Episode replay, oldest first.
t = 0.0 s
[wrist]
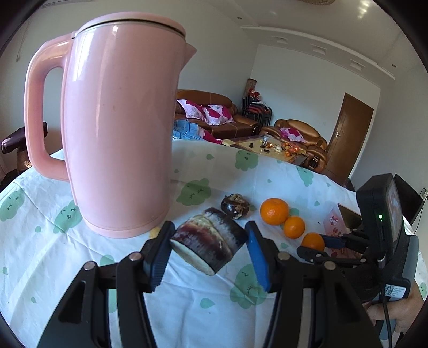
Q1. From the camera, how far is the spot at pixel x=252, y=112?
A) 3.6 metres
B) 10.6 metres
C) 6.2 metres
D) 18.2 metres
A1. A) 3.6 metres

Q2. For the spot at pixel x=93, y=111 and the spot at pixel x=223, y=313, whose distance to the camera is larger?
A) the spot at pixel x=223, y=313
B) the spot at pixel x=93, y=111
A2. A) the spot at pixel x=223, y=313

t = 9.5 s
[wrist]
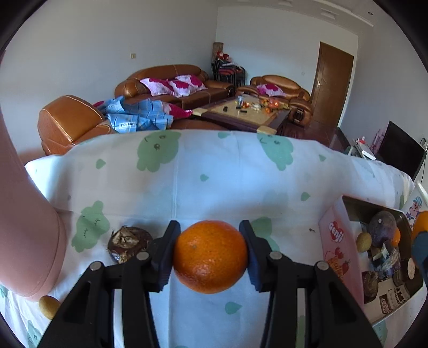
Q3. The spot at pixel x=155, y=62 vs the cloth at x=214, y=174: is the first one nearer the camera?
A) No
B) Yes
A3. A) No

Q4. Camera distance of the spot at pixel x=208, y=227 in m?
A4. 0.1 metres

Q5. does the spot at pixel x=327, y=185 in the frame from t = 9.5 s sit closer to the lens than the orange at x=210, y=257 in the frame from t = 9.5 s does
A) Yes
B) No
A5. B) No

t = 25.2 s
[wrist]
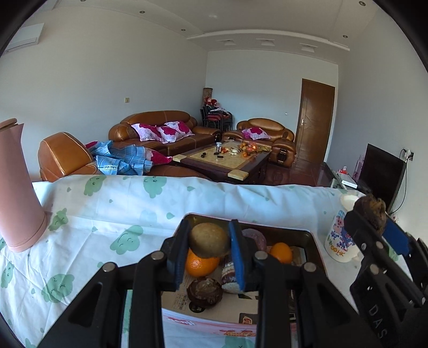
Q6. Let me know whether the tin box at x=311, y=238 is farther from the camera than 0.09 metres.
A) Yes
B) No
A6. A) Yes

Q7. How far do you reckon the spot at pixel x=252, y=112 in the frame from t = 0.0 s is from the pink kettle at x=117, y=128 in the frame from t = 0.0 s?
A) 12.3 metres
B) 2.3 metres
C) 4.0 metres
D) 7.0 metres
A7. C) 4.0 metres

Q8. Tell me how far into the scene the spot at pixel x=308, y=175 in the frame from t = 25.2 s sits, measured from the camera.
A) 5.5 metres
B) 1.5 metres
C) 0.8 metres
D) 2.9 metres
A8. D) 2.9 metres

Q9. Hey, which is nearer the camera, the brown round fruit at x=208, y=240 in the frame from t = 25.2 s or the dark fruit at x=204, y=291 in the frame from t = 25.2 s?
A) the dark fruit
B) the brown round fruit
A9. B) the brown round fruit

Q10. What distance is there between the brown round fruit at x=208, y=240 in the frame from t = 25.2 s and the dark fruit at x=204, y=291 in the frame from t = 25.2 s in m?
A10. 0.1 metres

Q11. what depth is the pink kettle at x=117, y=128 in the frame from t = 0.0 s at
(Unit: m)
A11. 0.1 metres

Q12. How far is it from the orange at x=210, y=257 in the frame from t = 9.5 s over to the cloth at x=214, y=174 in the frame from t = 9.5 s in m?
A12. 0.1 metres

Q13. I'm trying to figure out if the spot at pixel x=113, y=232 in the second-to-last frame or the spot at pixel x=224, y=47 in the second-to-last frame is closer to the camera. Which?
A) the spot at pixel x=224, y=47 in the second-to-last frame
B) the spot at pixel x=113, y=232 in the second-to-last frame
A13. B) the spot at pixel x=113, y=232 in the second-to-last frame

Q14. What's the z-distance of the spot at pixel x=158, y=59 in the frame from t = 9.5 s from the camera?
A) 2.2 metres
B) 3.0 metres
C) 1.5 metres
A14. A) 2.2 metres

